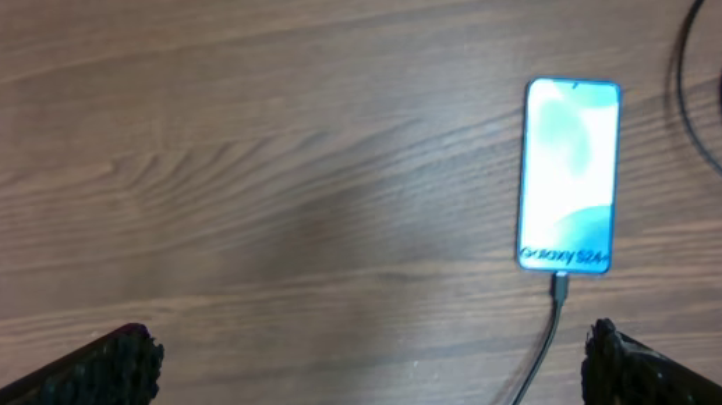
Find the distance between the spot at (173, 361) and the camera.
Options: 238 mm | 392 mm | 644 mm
392 mm
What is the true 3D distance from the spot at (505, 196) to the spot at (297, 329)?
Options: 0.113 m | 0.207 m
0.207 m
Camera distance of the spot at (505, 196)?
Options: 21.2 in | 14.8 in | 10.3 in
14.8 in
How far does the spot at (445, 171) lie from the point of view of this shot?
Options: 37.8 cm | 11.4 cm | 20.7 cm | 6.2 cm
37.8 cm
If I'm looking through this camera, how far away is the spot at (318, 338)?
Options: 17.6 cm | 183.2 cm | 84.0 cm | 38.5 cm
38.5 cm
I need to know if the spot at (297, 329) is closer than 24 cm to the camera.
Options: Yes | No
No
